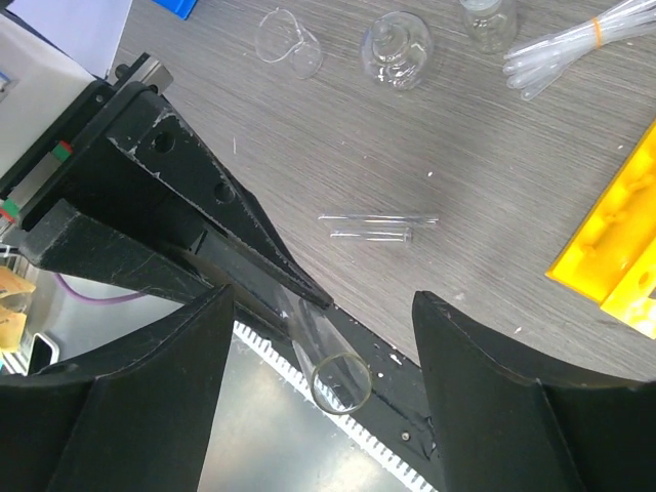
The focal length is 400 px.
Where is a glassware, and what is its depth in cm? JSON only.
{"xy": [397, 45], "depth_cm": 38.5}
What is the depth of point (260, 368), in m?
0.552
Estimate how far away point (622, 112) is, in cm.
35.8
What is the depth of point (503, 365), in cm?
7.4
